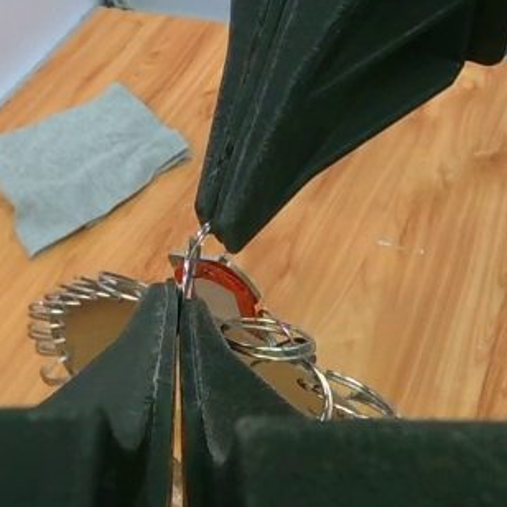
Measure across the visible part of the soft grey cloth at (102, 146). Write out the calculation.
Real span: about 18.8 cm
Opposite edges: (8, 199), (155, 117)
Apparent span = sqrt((155 - 8)^2 + (199 - 117)^2) = 168 px
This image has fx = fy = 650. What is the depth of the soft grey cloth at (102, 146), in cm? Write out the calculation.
Depth = focal length * real span / apparent span = 650 * 18.8 / 168 = 72.7 cm
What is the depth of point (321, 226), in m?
0.607
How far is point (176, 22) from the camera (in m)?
0.895
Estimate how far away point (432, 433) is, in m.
0.034
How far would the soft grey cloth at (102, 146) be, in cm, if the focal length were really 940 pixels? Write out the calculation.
Depth = focal length * real span / apparent span = 940 * 18.8 / 168 = 105.2 cm
